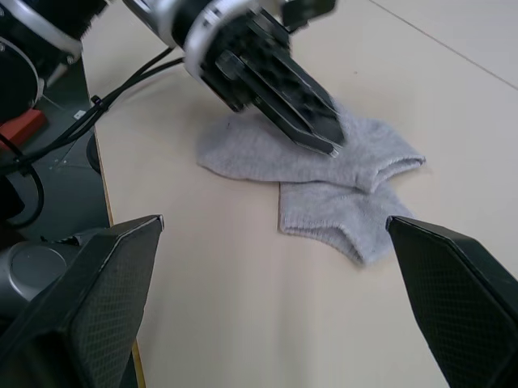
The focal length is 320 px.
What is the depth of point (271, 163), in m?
0.252
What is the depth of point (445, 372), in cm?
7.4
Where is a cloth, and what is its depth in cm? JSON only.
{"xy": [338, 200], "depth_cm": 22.4}
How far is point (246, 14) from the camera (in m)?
0.188
